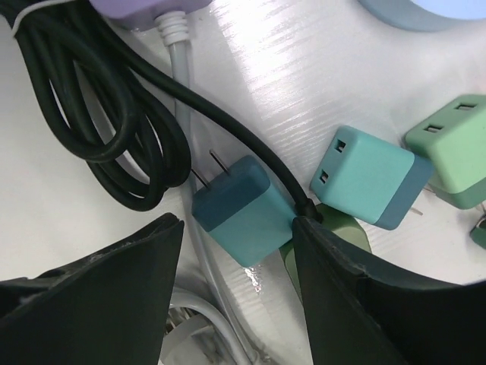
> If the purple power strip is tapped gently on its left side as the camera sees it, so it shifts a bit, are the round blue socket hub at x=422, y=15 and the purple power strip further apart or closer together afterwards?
closer together
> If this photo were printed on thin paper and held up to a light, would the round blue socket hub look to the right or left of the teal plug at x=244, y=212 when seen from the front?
right
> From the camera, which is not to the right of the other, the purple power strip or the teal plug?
the purple power strip
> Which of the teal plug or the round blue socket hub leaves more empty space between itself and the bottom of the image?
the round blue socket hub
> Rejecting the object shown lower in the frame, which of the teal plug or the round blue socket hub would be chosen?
the round blue socket hub
